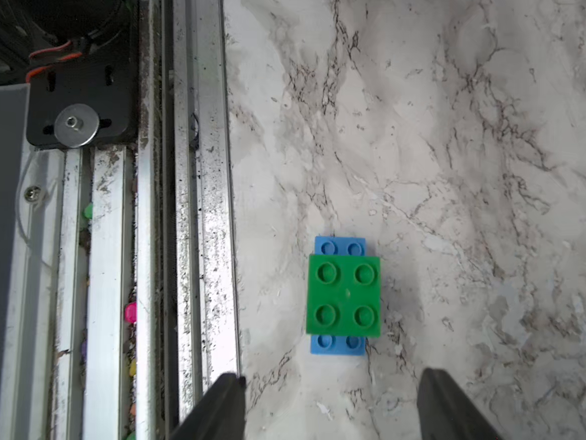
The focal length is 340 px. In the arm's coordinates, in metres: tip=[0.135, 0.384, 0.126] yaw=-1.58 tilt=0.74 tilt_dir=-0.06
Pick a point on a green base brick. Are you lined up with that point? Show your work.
Green base brick: pixel (342, 277)
Where the gripper would land if lowered vertically: (317, 349)
Gap right in the picture ~ 0.009 m
Gap up in the picture ~ 0.033 m
Picture right, in the arm's axes = (cos(yaw), sin(yaw)) = (cos(-1.58), sin(-1.58)) = (-0.009, -1.000)
Picture up, in the arm's axes = (-sin(yaw), cos(yaw)) = (1.000, -0.009)
Move = gap right * picture right + gap up * picture up = 0.009 * (-0.009, -1.000) + 0.033 * (1.000, -0.009) = (0.033, -0.009) m
Target = tip + move = (0.135, 0.384) + (0.033, -0.009) = (0.168, 0.375) m
Distance to move = sqrt(0.033**2 + (-0.009)**2) = 0.034 m
Lined up (within 0.02 m)? 0.034 >= 0.02, so no
